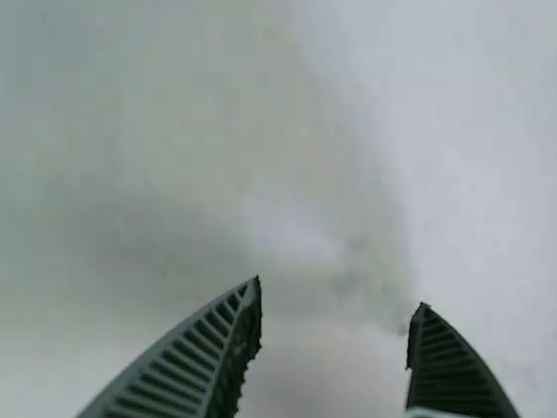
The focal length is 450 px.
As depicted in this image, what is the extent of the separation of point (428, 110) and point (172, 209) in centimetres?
7.1

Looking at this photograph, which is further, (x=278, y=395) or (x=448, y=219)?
(x=278, y=395)

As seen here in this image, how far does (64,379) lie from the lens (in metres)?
0.148

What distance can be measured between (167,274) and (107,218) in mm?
23

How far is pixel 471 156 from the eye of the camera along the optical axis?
0.111 m

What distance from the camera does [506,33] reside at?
9.9 cm

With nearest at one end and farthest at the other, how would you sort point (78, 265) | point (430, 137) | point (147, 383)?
point (147, 383) → point (430, 137) → point (78, 265)

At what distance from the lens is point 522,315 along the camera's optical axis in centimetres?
13.2

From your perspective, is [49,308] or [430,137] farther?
[49,308]

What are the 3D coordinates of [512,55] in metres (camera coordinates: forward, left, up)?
(0.101, -0.052, 0.034)

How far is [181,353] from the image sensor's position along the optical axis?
0.317 ft

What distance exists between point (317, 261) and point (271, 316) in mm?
23

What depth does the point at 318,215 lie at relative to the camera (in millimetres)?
121

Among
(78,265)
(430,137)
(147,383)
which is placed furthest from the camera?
(78,265)

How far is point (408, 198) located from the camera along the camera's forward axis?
11.6 cm

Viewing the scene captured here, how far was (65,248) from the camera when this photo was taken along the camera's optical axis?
131 mm

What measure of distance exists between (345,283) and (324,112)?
0.160 ft

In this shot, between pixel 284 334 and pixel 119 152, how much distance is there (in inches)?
2.78

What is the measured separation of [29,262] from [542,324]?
0.152 m

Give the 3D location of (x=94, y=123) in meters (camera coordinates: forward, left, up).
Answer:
(0.115, 0.047, 0.022)

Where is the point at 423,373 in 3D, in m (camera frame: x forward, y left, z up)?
(0.097, -0.031, -0.035)

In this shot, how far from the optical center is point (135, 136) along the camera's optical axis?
0.116 meters
